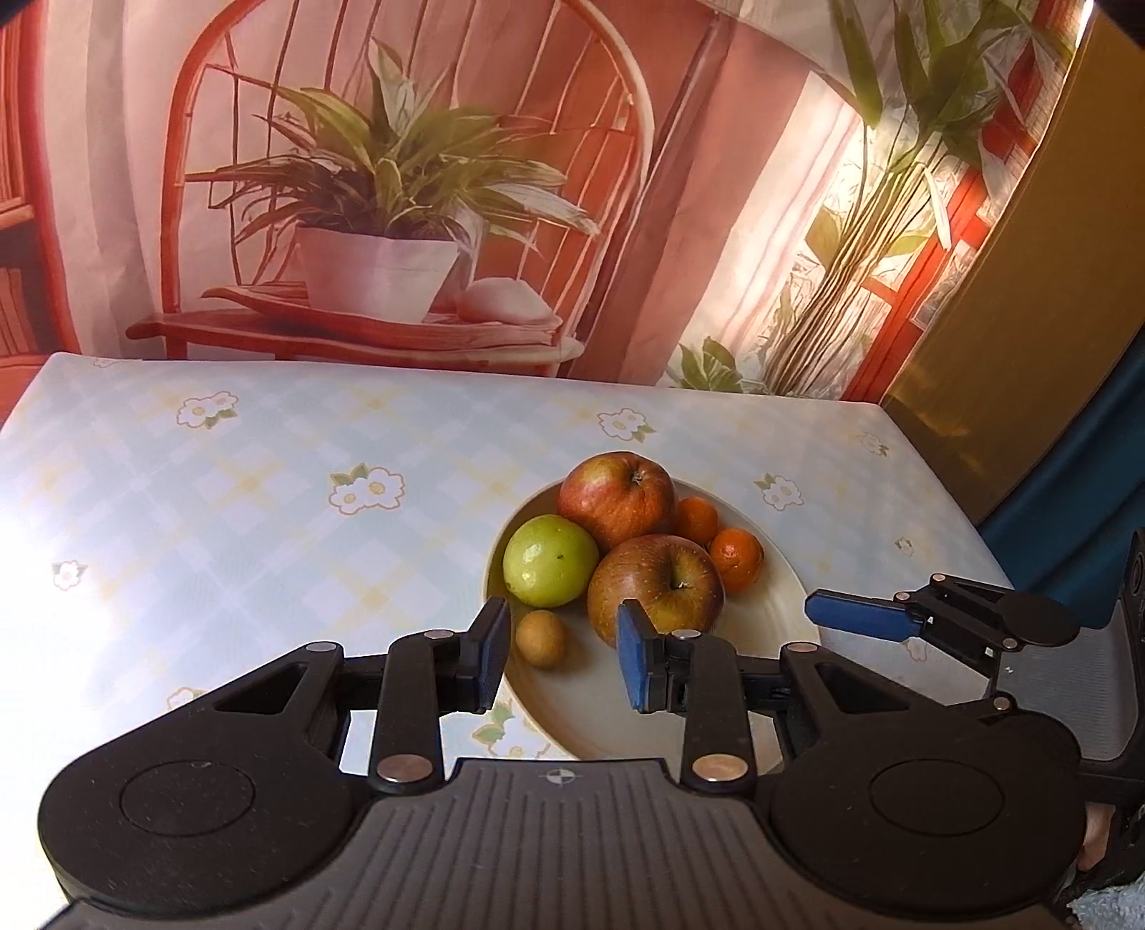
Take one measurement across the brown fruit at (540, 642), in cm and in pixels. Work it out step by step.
Physical size ≈ 2.8 cm
Edges: (537, 668), (545, 610)
Size in the image = √((545 − 537)² + (668 − 610)²) = 59 px
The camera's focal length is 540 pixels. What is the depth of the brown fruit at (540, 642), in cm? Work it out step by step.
Distance = focal length × physical size ÷ size in the image = 540 × 2.8 ÷ 59 = 25.6 cm
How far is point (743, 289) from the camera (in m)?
0.534
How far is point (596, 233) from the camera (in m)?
0.442
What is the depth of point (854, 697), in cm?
7.8
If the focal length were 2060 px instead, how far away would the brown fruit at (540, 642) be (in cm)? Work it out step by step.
Distance = focal length × physical size ÷ size in the image = 2060 × 2.8 ÷ 59 = 97.8 cm
